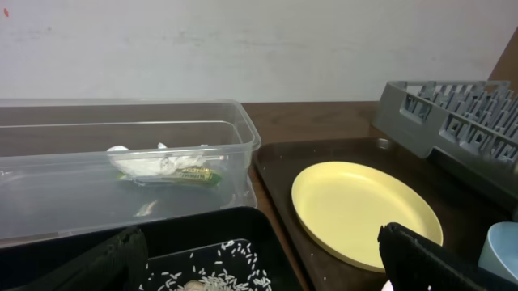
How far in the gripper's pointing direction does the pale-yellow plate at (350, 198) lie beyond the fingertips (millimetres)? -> 228 mm from the fingertips.
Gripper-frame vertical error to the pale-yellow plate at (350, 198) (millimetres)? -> The gripper should go 156 mm down.
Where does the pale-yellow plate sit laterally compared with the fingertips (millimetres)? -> 125 mm right, more or less.
